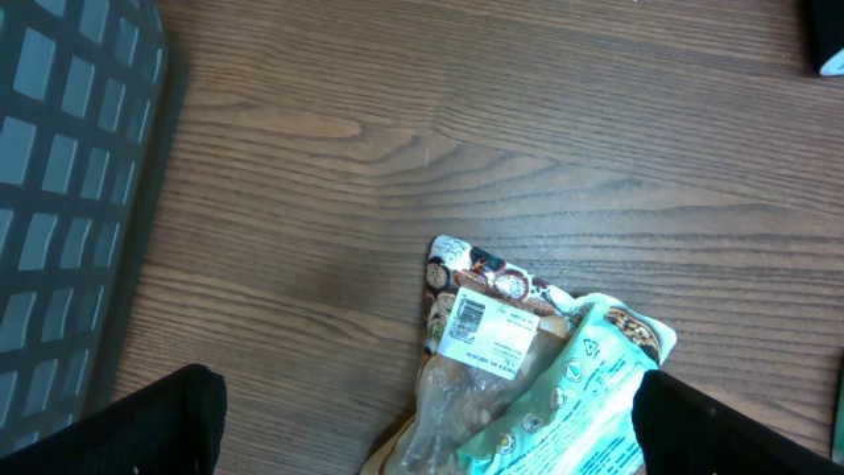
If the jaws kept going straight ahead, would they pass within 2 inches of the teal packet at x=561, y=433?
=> No
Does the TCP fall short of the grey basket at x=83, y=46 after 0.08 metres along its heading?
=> Yes
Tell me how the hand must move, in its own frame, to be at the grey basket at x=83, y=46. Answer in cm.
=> It's 15.2 centimetres to the left, 6.6 centimetres up and 13.6 centimetres forward in the gripper's frame.
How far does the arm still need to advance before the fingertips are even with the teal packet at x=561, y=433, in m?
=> The teal packet at x=561, y=433: 0.084 metres.
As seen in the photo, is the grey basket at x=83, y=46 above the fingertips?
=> Yes.
